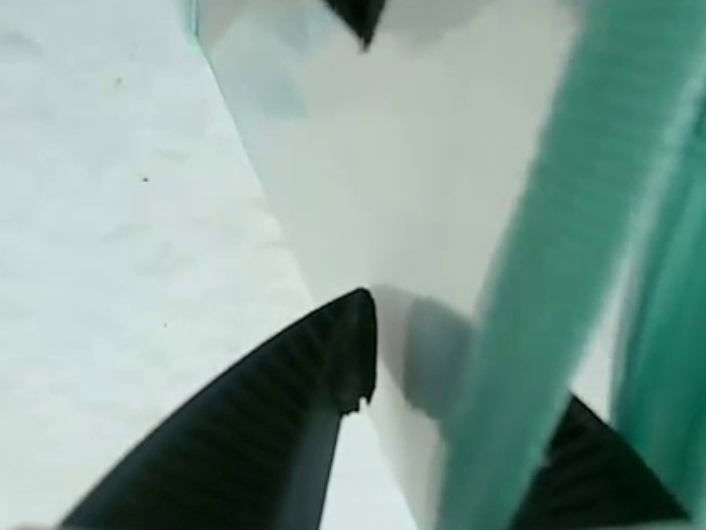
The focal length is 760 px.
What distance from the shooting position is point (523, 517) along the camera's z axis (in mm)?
86

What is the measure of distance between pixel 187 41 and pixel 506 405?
192 millimetres

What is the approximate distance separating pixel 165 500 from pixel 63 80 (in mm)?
183

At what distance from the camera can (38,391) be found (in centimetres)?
29.4

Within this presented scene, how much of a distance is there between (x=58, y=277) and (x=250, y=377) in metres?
0.18

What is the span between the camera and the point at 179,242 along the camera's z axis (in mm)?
280

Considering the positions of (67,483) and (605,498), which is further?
(67,483)

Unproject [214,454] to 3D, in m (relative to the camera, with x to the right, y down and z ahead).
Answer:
(-0.017, 0.023, 0.099)

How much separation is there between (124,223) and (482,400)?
20.5 centimetres

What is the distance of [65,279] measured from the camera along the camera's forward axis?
0.901 feet

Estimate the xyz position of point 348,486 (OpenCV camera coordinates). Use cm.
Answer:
(-0.1, 10.5, 37.1)

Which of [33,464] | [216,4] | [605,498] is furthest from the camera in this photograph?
[33,464]

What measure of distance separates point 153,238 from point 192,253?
1.5 centimetres

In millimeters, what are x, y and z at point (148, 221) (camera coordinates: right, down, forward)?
(-70, -15, 273)

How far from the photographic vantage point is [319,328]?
0.410 feet

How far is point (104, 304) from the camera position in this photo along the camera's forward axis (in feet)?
0.93

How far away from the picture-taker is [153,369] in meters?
0.30

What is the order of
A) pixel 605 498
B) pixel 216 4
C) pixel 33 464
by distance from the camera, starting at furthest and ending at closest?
pixel 33 464 > pixel 216 4 > pixel 605 498

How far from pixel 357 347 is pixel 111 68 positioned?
157 millimetres

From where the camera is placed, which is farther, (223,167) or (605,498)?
(223,167)

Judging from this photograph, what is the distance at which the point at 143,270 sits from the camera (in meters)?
0.28

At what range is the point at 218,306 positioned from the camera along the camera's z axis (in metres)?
0.30

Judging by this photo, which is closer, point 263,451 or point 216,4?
point 263,451
